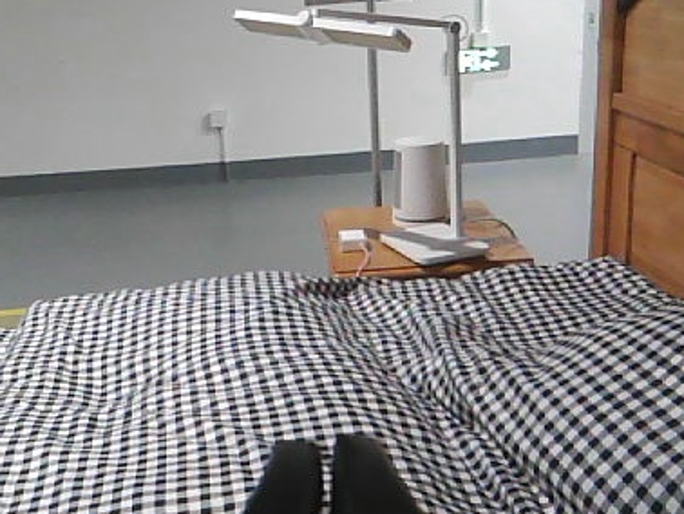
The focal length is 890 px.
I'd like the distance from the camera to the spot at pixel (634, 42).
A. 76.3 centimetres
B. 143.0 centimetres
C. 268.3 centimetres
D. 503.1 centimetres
B.

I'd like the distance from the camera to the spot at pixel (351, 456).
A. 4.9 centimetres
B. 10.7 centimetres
B.

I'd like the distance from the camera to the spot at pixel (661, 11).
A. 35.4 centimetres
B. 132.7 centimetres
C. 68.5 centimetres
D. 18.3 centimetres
B.

